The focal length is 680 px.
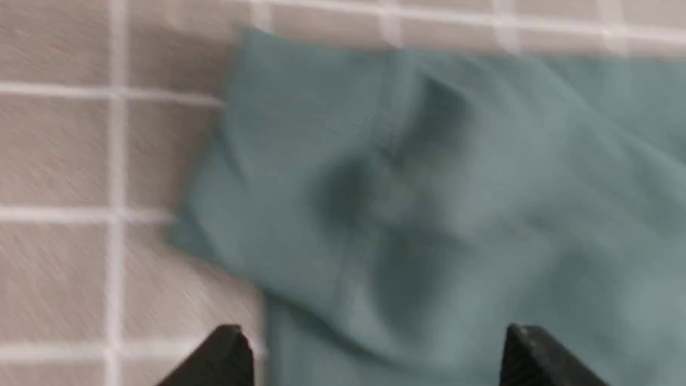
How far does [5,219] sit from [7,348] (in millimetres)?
39

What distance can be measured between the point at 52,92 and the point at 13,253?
54 mm

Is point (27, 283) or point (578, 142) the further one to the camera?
point (578, 142)

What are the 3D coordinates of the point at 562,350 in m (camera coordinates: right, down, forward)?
(0.033, 0.024, 0.103)

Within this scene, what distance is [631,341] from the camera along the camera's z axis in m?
0.240

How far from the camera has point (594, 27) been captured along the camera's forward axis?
10.99 inches

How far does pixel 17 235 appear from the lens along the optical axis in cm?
21.4

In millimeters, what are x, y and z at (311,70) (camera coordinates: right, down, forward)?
(-11, -42, 237)

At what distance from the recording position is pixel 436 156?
0.785ft

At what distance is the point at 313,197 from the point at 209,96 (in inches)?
2.00

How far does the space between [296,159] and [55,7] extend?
0.097 metres

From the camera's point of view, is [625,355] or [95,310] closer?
[95,310]

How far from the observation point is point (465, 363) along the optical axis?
0.231m

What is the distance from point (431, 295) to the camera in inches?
8.91

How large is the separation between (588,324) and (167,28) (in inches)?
7.04

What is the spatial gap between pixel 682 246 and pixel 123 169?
0.197 m

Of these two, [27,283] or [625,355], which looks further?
[625,355]

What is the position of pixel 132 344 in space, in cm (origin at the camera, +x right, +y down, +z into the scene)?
(-6.4, 4.7, 21.3)

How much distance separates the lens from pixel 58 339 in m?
0.209

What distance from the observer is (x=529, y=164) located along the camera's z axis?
0.243 metres

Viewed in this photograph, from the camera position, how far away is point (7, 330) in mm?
206
